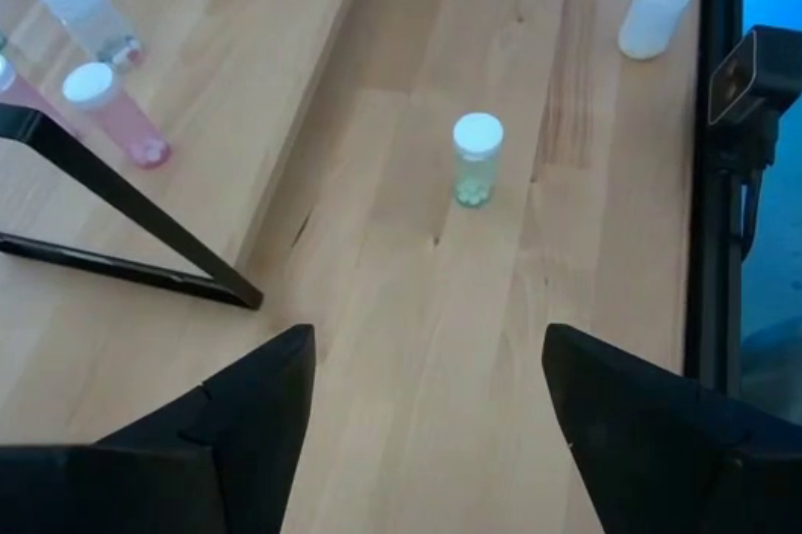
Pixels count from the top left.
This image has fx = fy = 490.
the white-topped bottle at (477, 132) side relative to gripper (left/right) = right
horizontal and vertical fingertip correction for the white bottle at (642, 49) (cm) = right by 16.9 / up by 8.2
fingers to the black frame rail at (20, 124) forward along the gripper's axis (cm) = 4.9
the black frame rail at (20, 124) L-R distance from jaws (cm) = left by 11.6
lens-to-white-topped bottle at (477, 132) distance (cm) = 26.1
